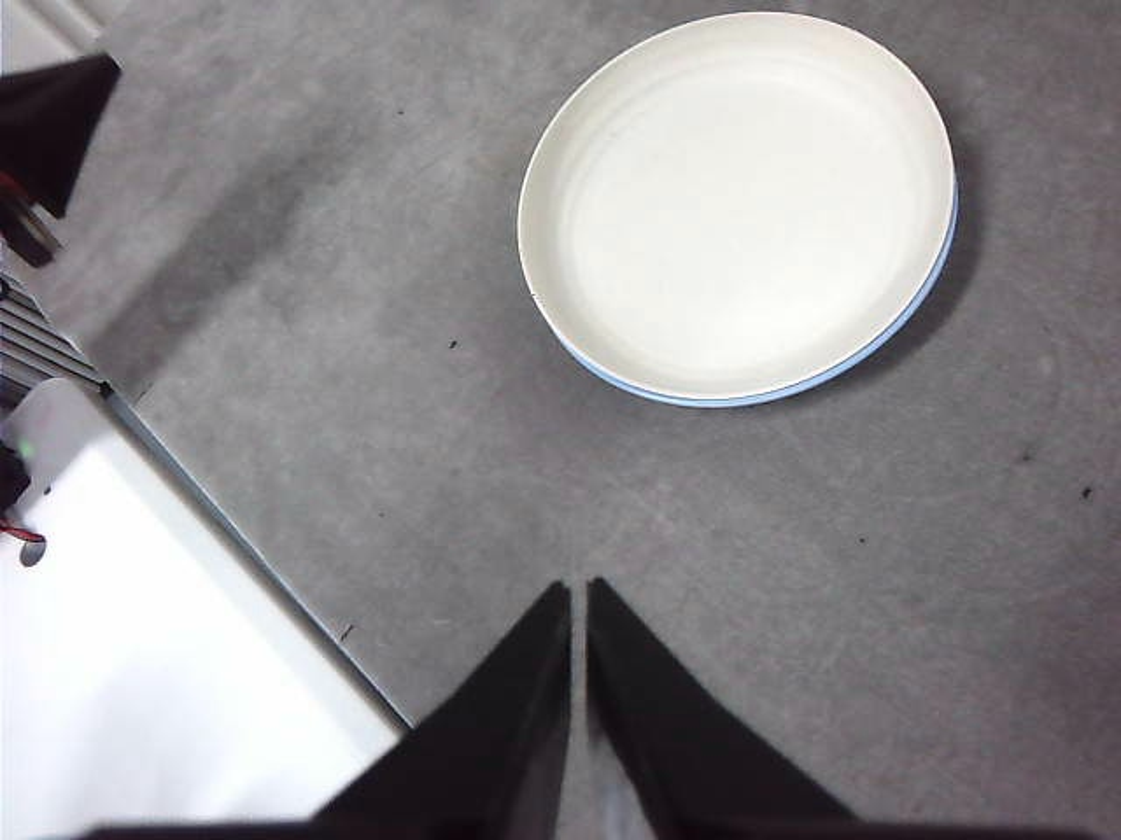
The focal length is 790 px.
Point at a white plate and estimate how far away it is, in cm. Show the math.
Position in the image: (740, 202)
Edge pixels: (525, 273), (949, 146)
Span in the image = sqrt((949 - 525)^2 + (273 - 146)^2) = 443 px
True span: about 19.9 cm
Depth = focal length * true span / span in the image = 790 * 19.9 / 443 = 35.5 cm
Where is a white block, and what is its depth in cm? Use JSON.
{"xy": [121, 648], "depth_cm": 42.0}
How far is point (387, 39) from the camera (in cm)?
53.3
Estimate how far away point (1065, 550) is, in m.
0.302
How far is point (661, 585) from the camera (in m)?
0.346
